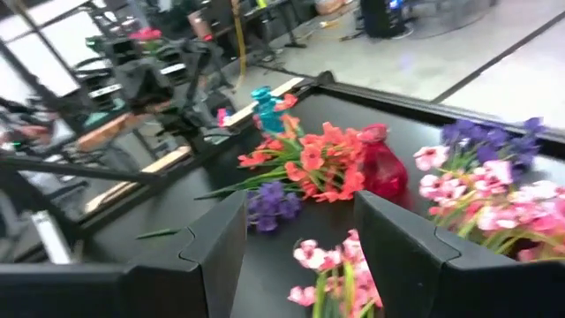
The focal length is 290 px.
Question: What's the distance to point (510, 55) from the camera position? Report lengths in m.
Answer: Roughly 2.11 m

Question: How far is point (450, 48) from where the picture was taken? Report lengths in m.
Answer: Roughly 2.45 m

Question: Need depth of point (507, 34) from the camera. Report lengths in m.
Answer: Roughly 2.34 m

Question: how far point (453, 170) from point (414, 41)
Report lengths in m.
Answer: Roughly 2.89 m

Question: Given point (453, 170) and point (414, 41), return the one closer to the camera.
Answer: Point (453, 170)

